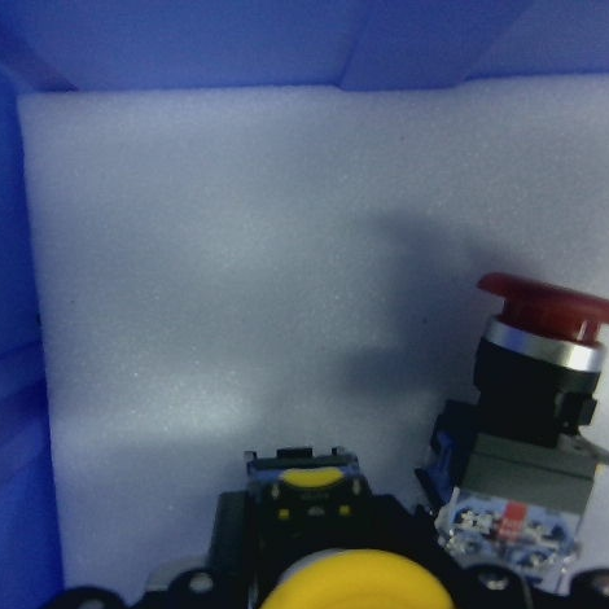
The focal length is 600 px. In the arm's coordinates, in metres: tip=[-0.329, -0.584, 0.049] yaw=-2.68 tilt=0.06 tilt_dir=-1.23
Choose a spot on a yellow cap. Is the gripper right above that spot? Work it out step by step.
Yellow cap: at (371, 586)
Spot straight below the gripper: (305, 501)
Error right in the picture ≈ 0.007 m
Error up in the picture ≈ 0.013 m, ignoring height (the point only appears below the landing spot because of the viewpoint)
Picture right, in the arm's axes = (cos(yaw), sin(yaw)) = (cos(-2.68), sin(-2.68)) = (-0.895, -0.445)
Picture up, in the arm's axes = (-sin(yaw), cos(yaw)) = (0.445, -0.895)
Move = error right * picture right + error up * picture up = 0.007 * (-0.895, -0.445) + 0.013 * (0.445, -0.895) = (0.000, -0.015) m
Goal = tip + move = (-0.329, -0.584) + (0.000, -0.015) = (-0.329, -0.599) m
Distance to move = sqrt(0.000^2 + (-0.015)^2) = 0.015 m
Lined up (within 0.02 m)? 0.015 < 0.02, so yes
